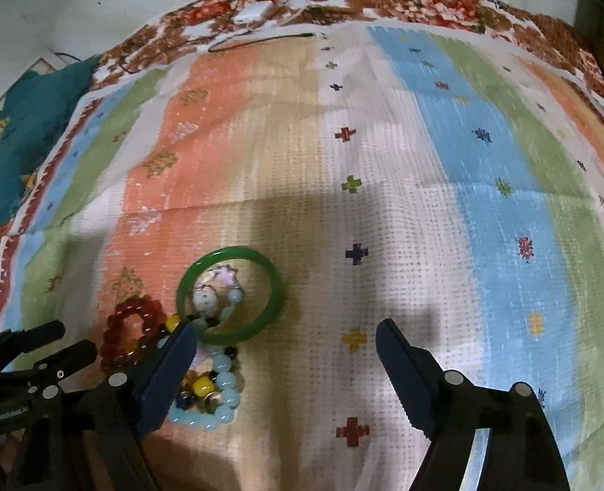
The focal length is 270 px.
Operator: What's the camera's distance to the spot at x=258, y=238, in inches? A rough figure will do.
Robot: 8 inches
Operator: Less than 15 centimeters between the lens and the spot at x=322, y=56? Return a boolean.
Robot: false
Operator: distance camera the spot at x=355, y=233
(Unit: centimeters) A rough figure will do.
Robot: 18 centimeters
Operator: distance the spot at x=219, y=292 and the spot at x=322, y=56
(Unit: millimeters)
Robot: 355 millimeters
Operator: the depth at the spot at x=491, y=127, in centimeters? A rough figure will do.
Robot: 21 centimeters
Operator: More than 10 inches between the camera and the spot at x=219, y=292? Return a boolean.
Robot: false
